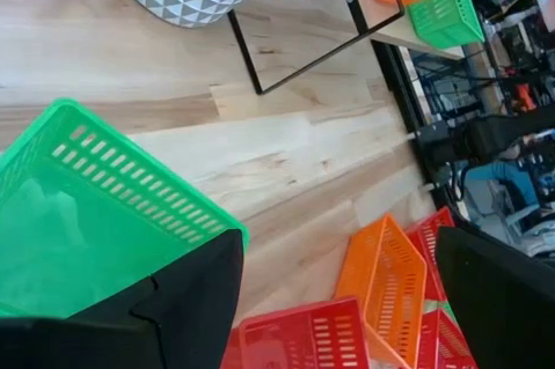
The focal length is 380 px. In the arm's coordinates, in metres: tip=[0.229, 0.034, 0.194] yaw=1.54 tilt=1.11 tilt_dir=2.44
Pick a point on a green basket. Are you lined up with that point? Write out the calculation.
Green basket: pixel (58, 222)
Going straight down, the gripper lands at: (60, 299)
Offset right in the picture ≈ -0.012 m
Offset up in the picture ≈ 0.047 m
Picture right, in the arm's axes = (cos(yaw), sin(yaw)) = (cos(1.54), sin(1.54)) = (0.031, 1.000)
Picture up, in the arm's axes = (-sin(yaw), cos(yaw)) = (-1.000, 0.031)
Move = offset right * picture right + offset up * picture up = -0.012 * (0.031, 1.000) + 0.047 * (-1.000, 0.031) = (-0.047, -0.011) m
New position = tip + move = (0.229, 0.034) + (-0.047, -0.011) = (0.182, 0.023) m
Length of the move = sqrt((-0.047)^2 + (-0.011)^2) = 0.048 m
Lined up (within 0.02 m)? 0.048 >= 0.02, so no
